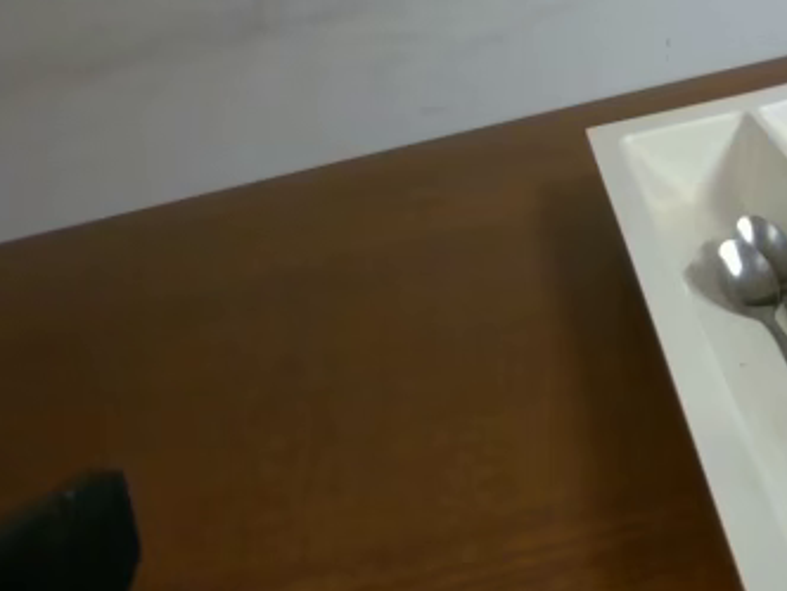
Is the spoon at (757,231) to the gripper's left or to its right? Right
How much does the wrist need to advance for the fingertips to be even with the spoon at (757,231) in centimetres? 26.8 cm
